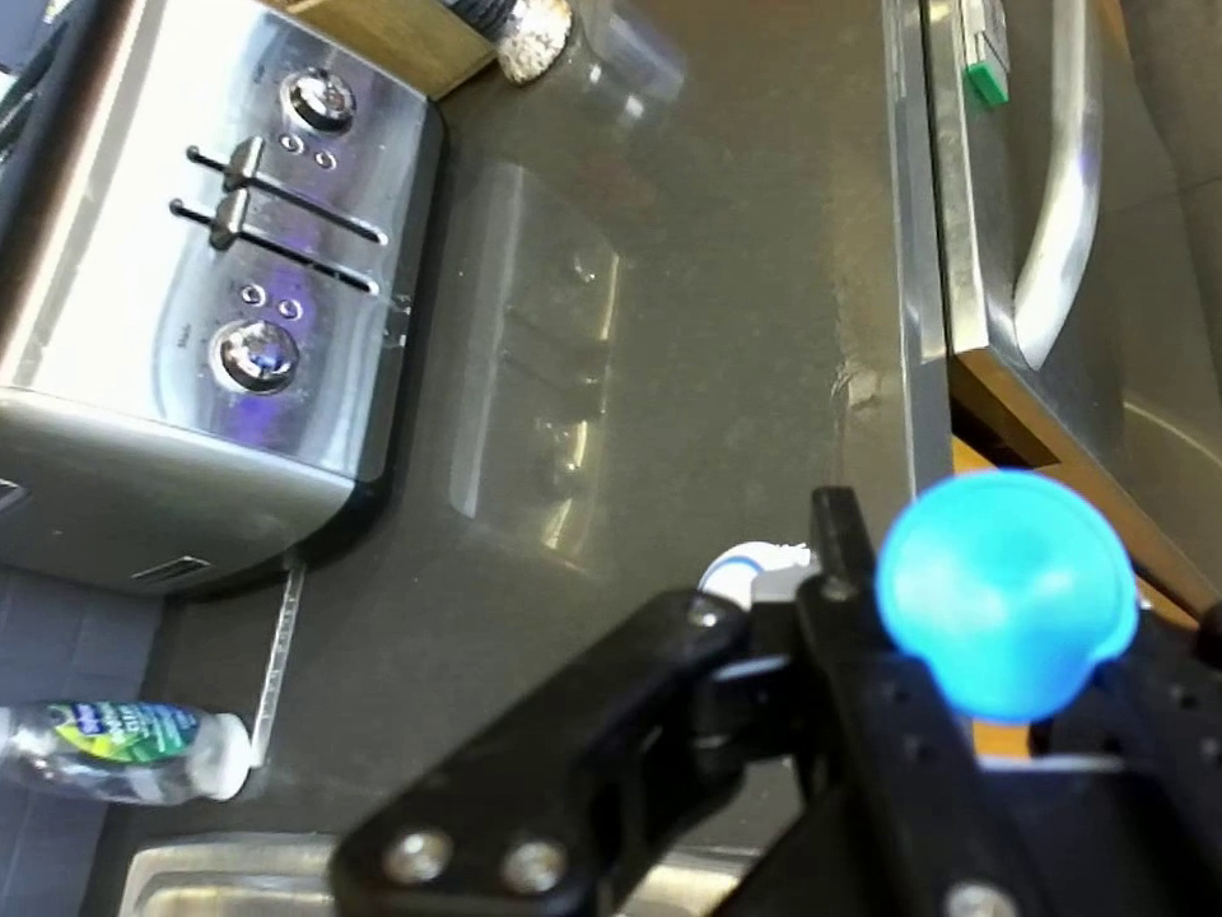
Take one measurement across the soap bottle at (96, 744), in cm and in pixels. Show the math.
Physical size: about 5.0 cm
Endpoints: (96, 702), (96, 799)
Size in pixels = 799 - 702 = 97 px
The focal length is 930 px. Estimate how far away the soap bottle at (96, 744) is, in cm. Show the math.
Depth = focal length * physical size / size in pixels = 930 * 5.0 / 97 = 47.9 cm
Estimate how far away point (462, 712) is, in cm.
43.7
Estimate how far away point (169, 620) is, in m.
0.664
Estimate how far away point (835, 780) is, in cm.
9.9
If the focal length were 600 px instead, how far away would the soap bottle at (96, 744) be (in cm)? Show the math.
Depth = focal length * physical size / size in pixels = 600 * 5.0 / 97 = 30.9 cm
